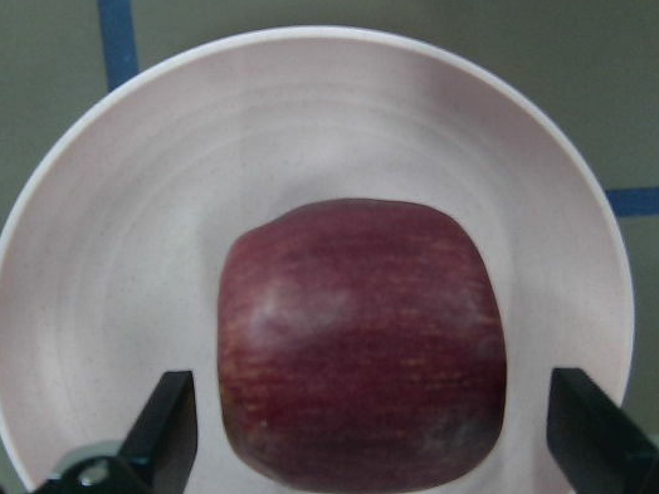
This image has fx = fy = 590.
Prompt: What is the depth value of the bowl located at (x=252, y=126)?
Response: approx. 17.8 cm

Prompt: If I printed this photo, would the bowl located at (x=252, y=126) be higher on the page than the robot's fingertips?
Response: yes

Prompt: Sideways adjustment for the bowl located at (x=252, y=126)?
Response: 3.5 cm left

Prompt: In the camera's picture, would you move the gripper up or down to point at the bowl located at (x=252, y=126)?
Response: up

